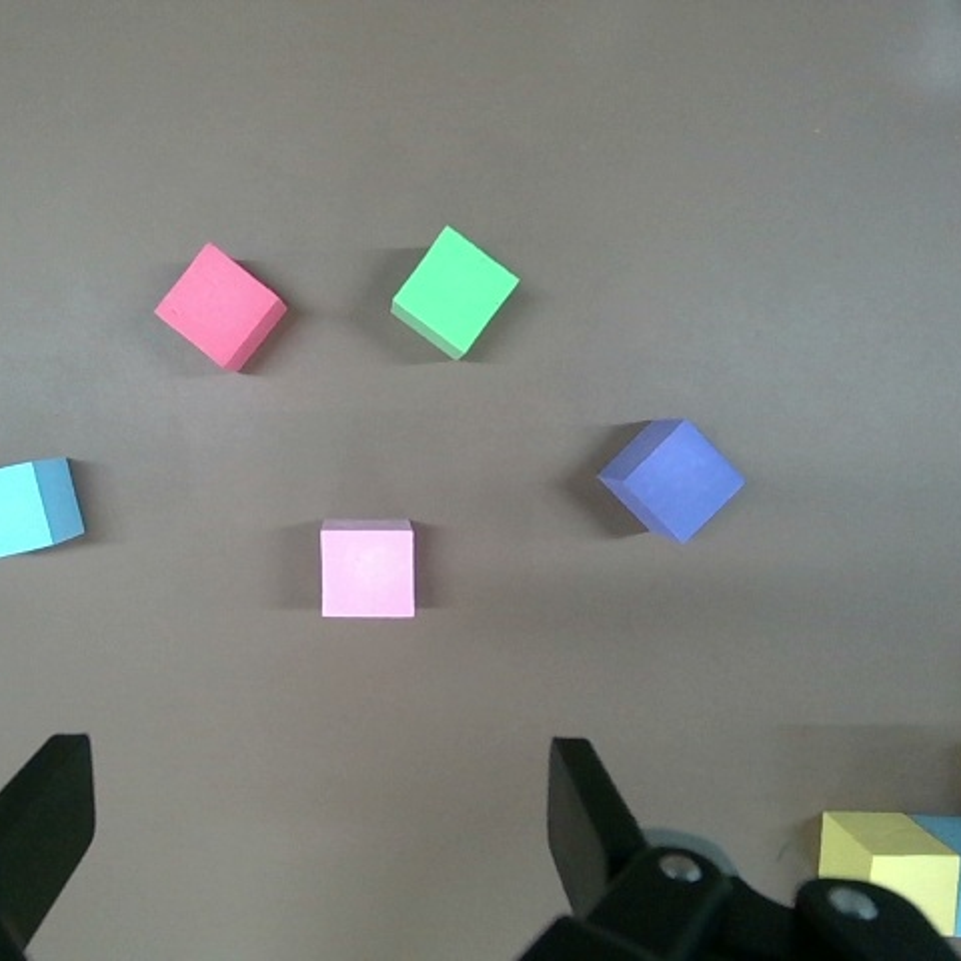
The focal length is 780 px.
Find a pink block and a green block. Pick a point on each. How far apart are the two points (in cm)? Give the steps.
Pink block: at (217, 305), depth ≈ 51.1 cm
Green block: at (457, 289), depth ≈ 50.6 cm
Gap across the image ≈ 15.8 cm
Depth gap = 51.1 - 50.6 = 0.5 cm
Straight-line distance = √(gap across the image² + depth gap²) = √(15.8² + 0.5²) = 15.8 cm
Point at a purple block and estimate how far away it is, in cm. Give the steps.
Location: (671, 475)
Edge pixels: (633, 439), (711, 517)
Apparent size = √((711 - 633)² + (517 - 439)²) = 110 px
Actual size ≈ 7.6 cm
Depth = focal length · actual size / apparent size = 780 · 7.6 / 110 = 53.9 cm
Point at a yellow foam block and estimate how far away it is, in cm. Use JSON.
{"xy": [879, 849], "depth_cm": 55.2}
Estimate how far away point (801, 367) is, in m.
0.572
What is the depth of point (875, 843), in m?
0.560
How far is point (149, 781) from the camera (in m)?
0.601
